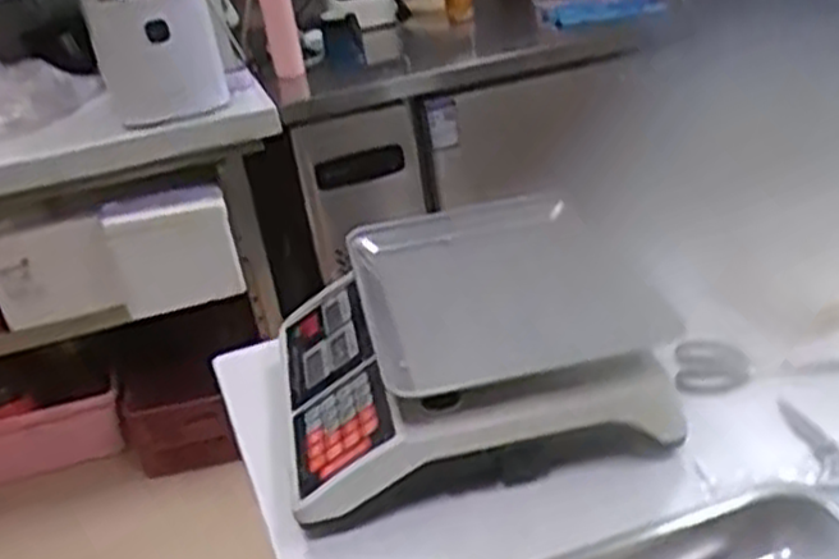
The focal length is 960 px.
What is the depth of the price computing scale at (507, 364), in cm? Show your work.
Edges: (287, 412), (681, 323)
Actual size ≈ 37.2 cm
Size in the image = √((681 - 287)² + (412 - 323)²) = 404 px
Distance = focal length · actual size / size in the image = 960 · 37.2 / 404 = 88.4 cm
